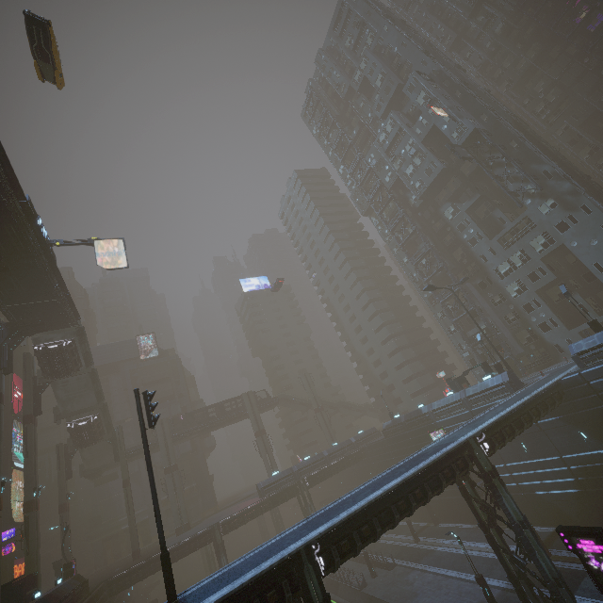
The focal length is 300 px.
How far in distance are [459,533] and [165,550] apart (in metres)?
37.0

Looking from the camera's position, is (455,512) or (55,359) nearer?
(55,359)

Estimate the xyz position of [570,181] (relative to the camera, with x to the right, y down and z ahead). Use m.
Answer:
(31.76, -14.18, 35.59)

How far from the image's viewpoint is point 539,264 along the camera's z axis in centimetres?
3875

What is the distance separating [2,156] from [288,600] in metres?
30.1

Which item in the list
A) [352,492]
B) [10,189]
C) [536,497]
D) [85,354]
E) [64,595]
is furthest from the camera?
[85,354]

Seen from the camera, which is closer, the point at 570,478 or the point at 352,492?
the point at 352,492

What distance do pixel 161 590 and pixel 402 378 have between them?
269ft

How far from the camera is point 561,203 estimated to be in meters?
35.9

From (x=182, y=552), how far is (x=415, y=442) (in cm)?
3387

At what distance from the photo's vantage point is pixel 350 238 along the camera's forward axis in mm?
78188

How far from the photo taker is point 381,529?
15570mm

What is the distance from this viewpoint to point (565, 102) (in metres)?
52.6

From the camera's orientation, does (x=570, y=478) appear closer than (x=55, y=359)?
Yes

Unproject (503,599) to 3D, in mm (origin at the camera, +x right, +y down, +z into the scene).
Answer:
(15658, 23104, 23359)

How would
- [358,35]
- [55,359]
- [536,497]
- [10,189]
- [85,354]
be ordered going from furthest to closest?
[358,35] → [85,354] → [55,359] → [536,497] → [10,189]

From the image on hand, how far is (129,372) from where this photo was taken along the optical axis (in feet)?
232

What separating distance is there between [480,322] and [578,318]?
10.7 metres

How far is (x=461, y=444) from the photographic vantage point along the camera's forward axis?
18922 mm

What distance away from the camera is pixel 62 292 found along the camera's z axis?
3148 centimetres

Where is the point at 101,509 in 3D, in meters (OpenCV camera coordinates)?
(-38.49, 39.94, 57.97)

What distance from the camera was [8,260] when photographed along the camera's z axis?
82.7 feet

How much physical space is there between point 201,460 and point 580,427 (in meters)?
65.3
